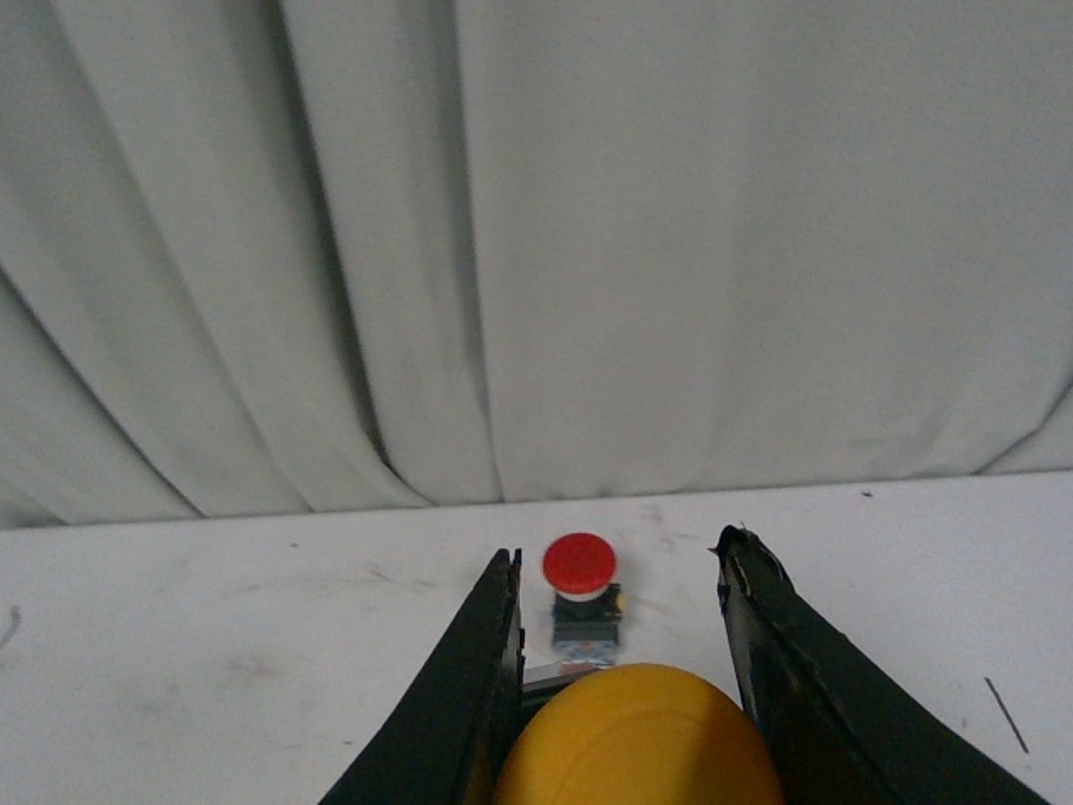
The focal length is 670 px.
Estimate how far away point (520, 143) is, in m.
0.287
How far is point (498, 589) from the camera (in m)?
0.085
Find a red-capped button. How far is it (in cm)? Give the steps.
Pixel: (579, 560)
Endpoints: (544, 564), (616, 564)
Size in pixels = 616 - 544 = 72 px
Actual size ≈ 3.6 cm
Depth = focal length × actual size / size in pixels = 670 × 3.6 / 72 = 33.5 cm
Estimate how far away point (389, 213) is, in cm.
30.6
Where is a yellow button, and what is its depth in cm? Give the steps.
Pixel: (634, 733)
Endpoints: (522, 734), (758, 734)
Size in pixels = 758 - 522 = 236 px
Actual size ≈ 2.7 cm
Depth = focal length × actual size / size in pixels = 670 × 2.7 / 236 = 7.7 cm
